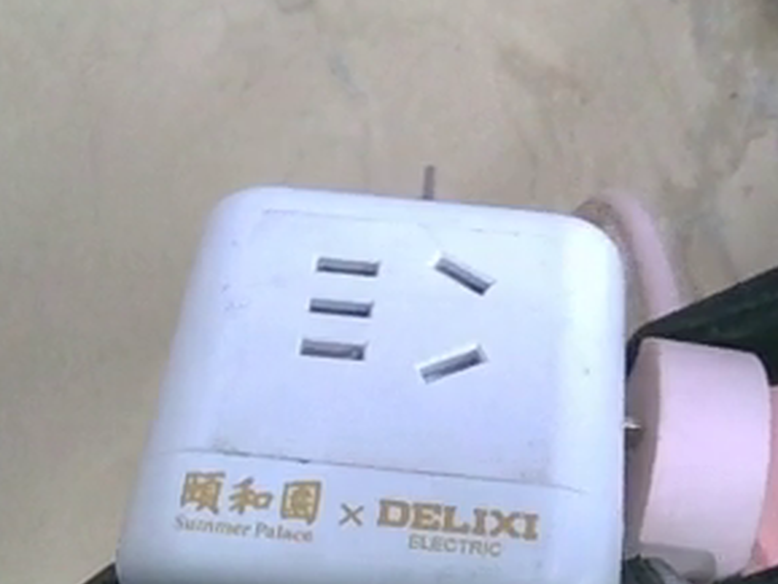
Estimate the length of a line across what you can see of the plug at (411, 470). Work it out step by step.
Physical size ≈ 5.3 cm
Endpoints: (148, 446), (620, 489)
Size in pixels = √((620 - 148)² + (489 - 446)²) = 474 px
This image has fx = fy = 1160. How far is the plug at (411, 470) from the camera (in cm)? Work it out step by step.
Depth = focal length × physical size / size in pixels = 1160 × 5.3 / 474 = 13.0 cm
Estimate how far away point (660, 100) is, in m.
0.38
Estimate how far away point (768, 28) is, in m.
0.42
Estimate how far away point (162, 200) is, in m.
0.28
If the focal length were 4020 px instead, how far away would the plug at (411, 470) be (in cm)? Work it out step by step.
Depth = focal length × physical size / size in pixels = 4020 × 5.3 / 474 = 44.9 cm
